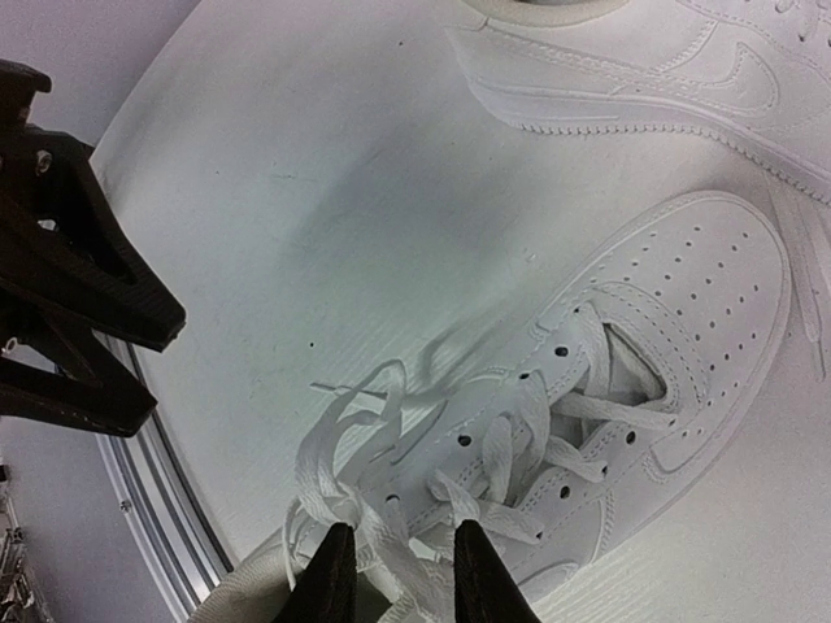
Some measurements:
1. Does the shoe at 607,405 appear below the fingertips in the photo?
no
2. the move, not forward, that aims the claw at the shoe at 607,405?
right by 5.4cm / up by 1.2cm
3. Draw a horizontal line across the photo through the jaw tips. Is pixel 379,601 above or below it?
below
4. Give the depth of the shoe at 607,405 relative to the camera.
about 11.6cm
